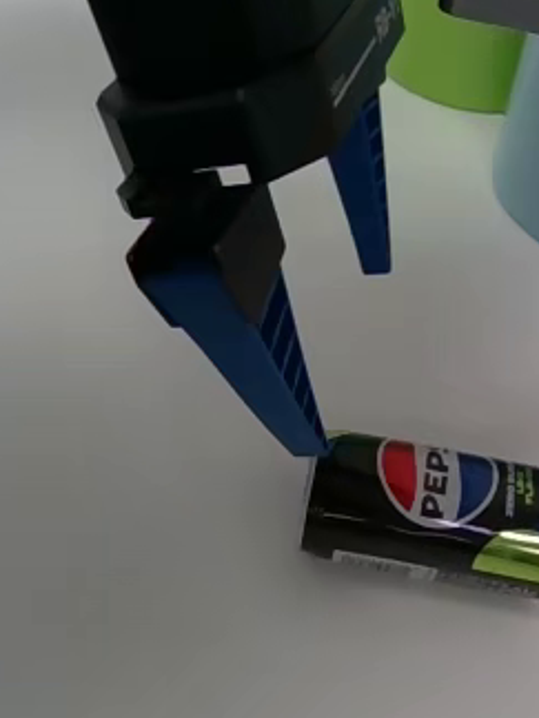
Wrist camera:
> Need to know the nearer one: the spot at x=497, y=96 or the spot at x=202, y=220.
The spot at x=202, y=220.
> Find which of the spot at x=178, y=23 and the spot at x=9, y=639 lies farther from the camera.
The spot at x=9, y=639.
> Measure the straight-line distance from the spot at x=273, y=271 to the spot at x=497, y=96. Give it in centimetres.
39.0cm.
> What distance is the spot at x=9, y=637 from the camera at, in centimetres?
32.1cm.
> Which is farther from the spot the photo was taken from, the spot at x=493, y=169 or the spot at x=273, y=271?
The spot at x=493, y=169.
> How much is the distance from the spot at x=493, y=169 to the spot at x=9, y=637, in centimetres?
36.7cm.
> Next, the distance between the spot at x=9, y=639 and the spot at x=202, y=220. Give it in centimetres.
19.9cm.
